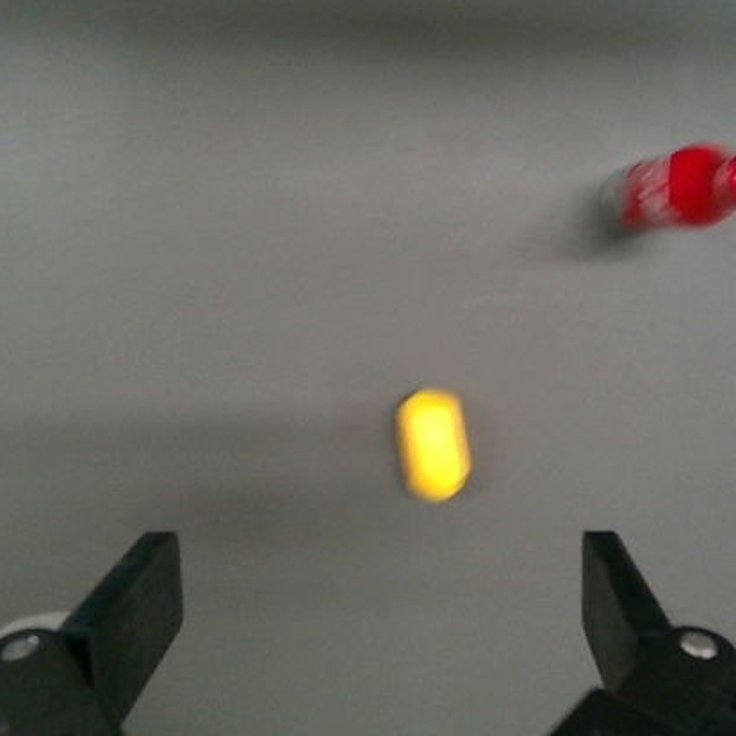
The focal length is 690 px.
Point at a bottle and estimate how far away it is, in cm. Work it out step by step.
Position in the image: (703, 182)
Opposite edges: (692, 145), (699, 225)
Span in the image = sqrt((699 - 692)**2 + (225 - 145)**2) = 80 px
Actual span ~ 4.7 cm
Distance from the camera = focal length * actual span / span in the image = 690 * 4.7 / 80 = 40.5 cm
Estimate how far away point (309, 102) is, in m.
0.512
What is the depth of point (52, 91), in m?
0.503
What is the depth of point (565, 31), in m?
0.515
